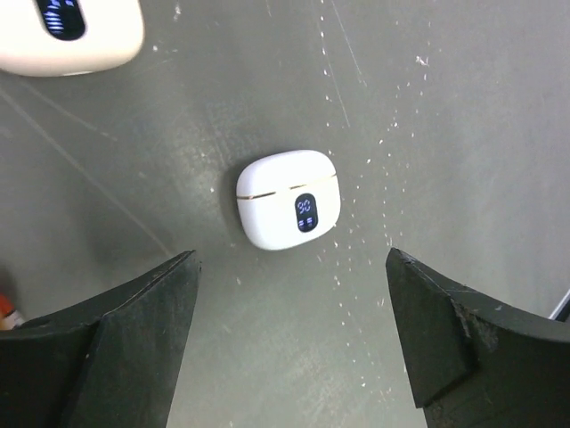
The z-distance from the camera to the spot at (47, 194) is 12.9 cm.
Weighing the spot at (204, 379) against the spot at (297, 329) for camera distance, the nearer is the spot at (204, 379).
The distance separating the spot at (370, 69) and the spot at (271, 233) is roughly 12.1 cm.
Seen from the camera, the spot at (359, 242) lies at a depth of 21.7 cm.
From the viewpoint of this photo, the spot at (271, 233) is 15.8 cm away.
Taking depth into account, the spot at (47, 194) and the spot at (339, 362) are 18.3 cm apart.
